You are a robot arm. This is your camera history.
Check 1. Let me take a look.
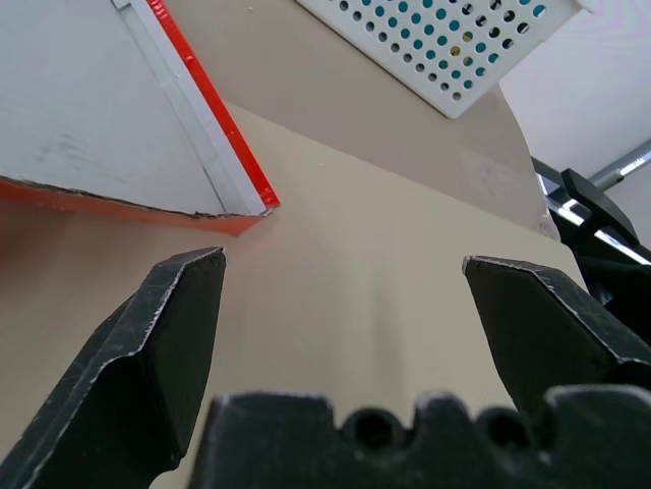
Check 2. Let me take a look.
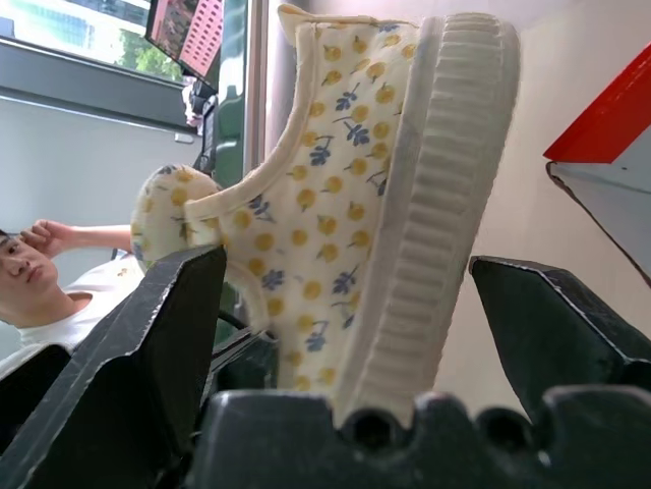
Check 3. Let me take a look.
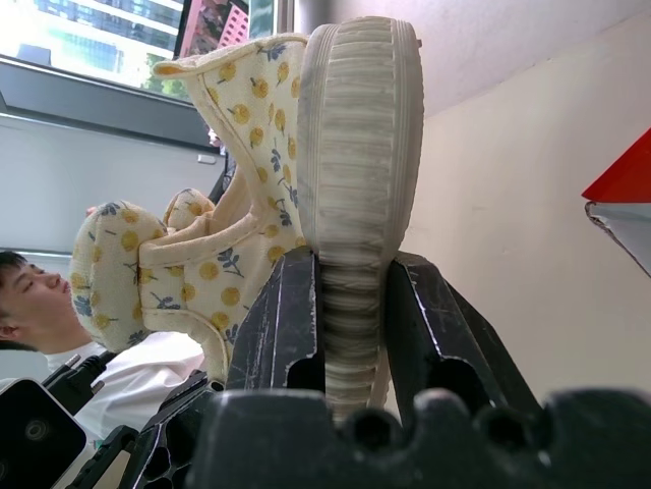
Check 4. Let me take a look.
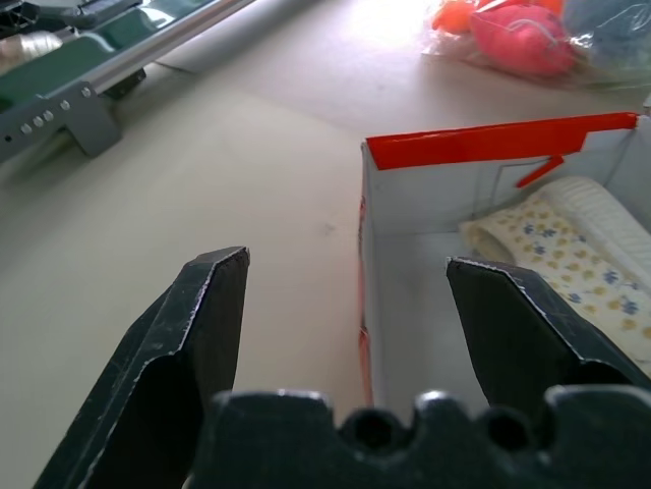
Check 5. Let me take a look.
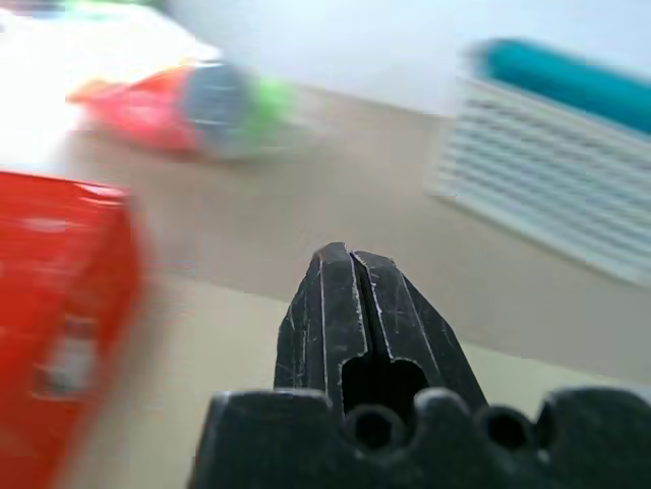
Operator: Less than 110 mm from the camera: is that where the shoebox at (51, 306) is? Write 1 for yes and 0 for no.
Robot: 0
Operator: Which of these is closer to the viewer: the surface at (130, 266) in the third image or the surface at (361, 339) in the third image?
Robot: surface at (361, 339) in the third image
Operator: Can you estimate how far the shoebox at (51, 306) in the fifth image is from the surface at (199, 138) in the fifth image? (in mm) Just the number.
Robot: 182
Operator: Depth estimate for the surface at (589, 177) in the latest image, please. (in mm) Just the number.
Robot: 294
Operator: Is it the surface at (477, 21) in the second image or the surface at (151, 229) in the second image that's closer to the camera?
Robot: surface at (477, 21) in the second image
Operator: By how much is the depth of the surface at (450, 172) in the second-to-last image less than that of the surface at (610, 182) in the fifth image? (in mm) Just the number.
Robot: 59
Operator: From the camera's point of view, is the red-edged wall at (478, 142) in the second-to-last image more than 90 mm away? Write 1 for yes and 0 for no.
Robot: 1
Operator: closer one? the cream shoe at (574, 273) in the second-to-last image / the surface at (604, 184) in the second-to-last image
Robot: cream shoe at (574, 273) in the second-to-last image
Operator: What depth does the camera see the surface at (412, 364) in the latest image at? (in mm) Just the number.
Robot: 61
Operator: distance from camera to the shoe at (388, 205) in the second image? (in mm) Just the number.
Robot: 104
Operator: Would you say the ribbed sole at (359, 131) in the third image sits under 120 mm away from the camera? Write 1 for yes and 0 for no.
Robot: 1
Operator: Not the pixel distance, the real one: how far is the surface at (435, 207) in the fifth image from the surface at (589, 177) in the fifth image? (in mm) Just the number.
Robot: 128
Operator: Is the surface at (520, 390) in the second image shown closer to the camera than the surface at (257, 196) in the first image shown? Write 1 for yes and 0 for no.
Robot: 1
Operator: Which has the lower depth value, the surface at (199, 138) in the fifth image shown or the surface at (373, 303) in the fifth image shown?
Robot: surface at (373, 303) in the fifth image shown
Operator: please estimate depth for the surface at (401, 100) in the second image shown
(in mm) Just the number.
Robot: 114
